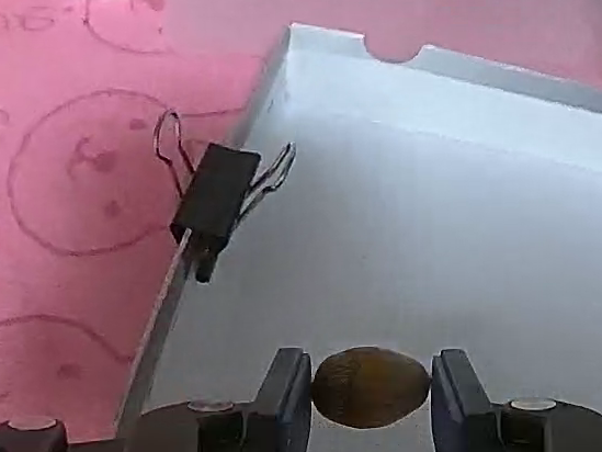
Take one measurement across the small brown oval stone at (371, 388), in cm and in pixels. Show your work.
Physical size ~ 1.7 cm
Endpoints: (371, 347), (371, 428)
Apparent size = 428 - 347 = 81 px
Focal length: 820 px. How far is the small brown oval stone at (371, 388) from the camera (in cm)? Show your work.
Depth = focal length * physical size / apparent size = 820 * 1.7 / 81 = 17.2 cm
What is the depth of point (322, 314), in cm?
22.6
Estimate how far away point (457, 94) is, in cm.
28.8
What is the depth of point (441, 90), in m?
0.29
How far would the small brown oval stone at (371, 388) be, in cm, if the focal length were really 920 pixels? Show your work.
Depth = focal length * physical size / apparent size = 920 * 1.7 / 81 = 19.3 cm
